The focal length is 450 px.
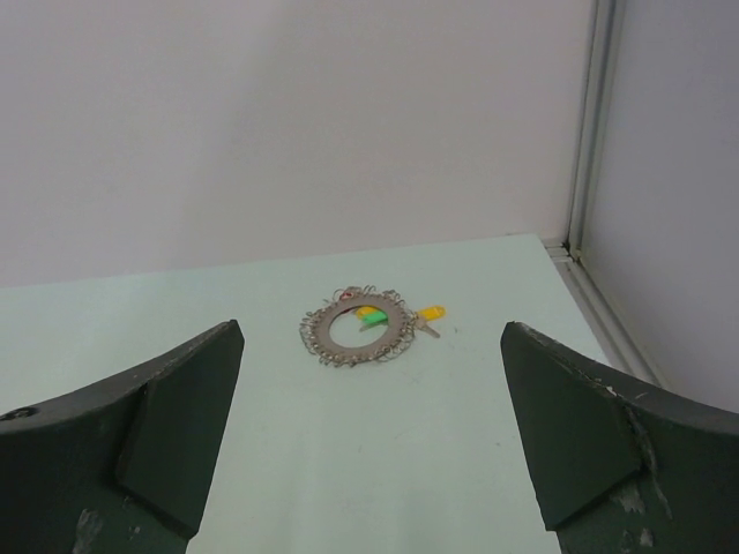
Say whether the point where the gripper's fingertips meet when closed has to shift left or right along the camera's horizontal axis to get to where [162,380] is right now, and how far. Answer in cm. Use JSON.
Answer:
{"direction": "left", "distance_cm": 4.4}

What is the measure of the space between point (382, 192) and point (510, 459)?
45.4 cm

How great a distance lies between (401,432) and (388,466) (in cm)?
4.2

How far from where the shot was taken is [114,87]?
653 millimetres

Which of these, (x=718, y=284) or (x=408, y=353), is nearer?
(x=718, y=284)

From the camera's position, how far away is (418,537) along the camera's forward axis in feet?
1.300

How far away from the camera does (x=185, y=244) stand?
0.811 meters

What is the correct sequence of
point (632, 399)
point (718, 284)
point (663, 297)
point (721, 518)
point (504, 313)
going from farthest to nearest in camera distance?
point (504, 313), point (663, 297), point (718, 284), point (632, 399), point (721, 518)

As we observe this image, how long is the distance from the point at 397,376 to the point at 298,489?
0.565 ft

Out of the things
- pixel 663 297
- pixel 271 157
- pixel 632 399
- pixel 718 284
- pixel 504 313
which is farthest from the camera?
pixel 271 157

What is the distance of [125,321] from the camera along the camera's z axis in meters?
0.709

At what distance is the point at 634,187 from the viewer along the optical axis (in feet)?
1.838

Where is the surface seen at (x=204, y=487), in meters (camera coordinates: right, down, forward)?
(-0.045, 0.055, 0.118)

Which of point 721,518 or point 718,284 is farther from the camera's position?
point 718,284

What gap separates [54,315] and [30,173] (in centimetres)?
23.8

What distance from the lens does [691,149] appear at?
44.7cm

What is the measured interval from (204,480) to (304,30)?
2.050ft

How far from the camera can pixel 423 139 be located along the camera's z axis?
27.02 inches

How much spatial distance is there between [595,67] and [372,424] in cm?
54.7

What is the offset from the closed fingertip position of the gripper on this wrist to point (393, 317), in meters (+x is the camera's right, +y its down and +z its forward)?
(0.027, 0.036, 0.482)

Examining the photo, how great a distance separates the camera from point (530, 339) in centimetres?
12.4

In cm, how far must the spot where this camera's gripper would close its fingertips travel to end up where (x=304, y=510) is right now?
35.2

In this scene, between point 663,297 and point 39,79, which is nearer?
point 663,297

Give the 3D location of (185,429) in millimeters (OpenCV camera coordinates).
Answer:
(-44, 35, 105)

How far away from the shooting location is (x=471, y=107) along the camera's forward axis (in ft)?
2.156

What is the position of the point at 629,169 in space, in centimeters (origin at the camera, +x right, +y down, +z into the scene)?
(32.3, -14.0, 56.6)

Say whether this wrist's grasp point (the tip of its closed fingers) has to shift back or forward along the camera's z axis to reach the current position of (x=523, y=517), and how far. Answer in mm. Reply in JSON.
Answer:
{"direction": "forward", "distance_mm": 248}
